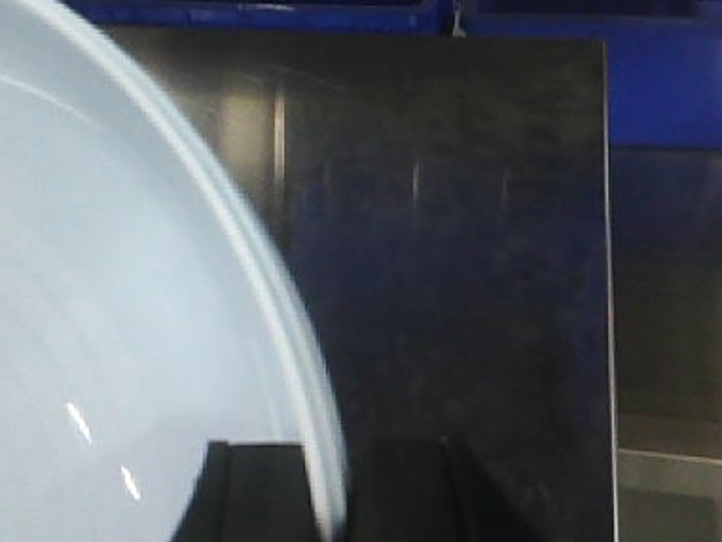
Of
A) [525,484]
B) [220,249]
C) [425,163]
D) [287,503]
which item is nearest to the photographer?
[287,503]

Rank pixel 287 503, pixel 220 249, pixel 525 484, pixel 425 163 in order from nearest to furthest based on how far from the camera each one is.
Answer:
pixel 287 503, pixel 220 249, pixel 525 484, pixel 425 163

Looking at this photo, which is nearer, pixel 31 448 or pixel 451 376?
pixel 31 448

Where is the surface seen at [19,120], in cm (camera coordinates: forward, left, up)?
(14.8, 5.4, 2.4)

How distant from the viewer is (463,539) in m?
0.094

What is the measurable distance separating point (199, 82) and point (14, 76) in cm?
38.3

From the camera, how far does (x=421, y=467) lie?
0.105 metres

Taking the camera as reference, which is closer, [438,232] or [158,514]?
[158,514]

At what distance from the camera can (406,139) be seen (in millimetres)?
476

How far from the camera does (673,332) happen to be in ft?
2.862

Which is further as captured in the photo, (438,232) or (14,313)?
(438,232)

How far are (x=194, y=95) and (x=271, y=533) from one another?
1.434ft

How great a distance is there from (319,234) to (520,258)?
9.4 cm

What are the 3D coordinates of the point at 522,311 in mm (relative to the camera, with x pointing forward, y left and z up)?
(405, -69, -17)

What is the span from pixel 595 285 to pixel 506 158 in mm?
82

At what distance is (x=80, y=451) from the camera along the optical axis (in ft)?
0.508

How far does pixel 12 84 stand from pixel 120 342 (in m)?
0.044

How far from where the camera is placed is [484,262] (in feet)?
1.383

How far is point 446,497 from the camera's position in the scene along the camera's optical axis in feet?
0.328

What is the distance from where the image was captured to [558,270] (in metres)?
0.420

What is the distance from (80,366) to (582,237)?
31.4 centimetres

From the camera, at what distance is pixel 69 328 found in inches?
6.19

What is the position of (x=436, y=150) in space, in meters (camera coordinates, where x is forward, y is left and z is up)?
(0.468, -0.038, 0.060)
